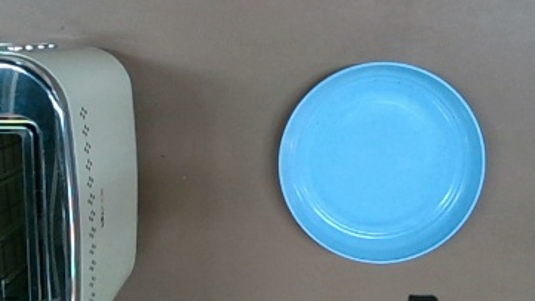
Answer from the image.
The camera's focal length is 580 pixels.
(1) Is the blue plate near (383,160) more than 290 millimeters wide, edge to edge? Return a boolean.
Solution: False
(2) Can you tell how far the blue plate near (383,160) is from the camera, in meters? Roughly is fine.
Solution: Around 0.57 meters.
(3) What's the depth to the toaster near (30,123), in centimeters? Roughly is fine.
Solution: Around 39 centimeters.
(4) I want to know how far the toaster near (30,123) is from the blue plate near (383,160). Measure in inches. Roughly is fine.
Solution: Around 13 inches.
